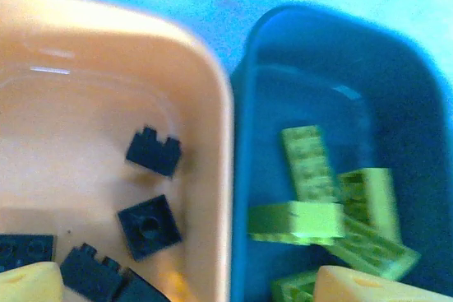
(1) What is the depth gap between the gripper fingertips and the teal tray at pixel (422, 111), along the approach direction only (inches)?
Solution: 6.7 inches
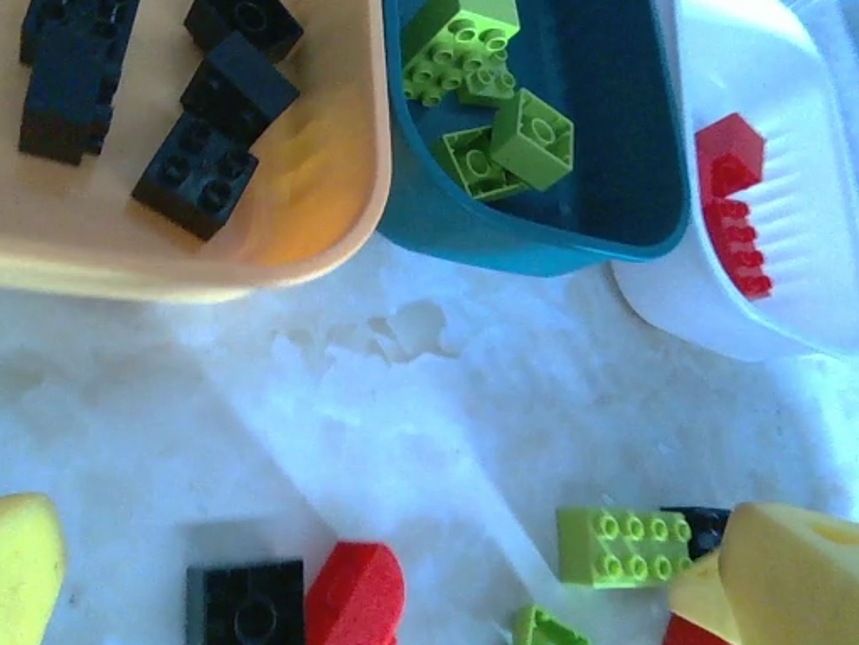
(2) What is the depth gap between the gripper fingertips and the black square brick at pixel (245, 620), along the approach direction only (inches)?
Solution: 2.5 inches
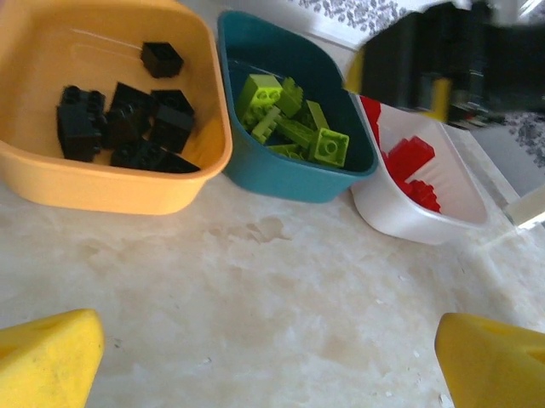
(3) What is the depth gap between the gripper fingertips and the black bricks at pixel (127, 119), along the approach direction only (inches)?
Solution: 7.5 inches
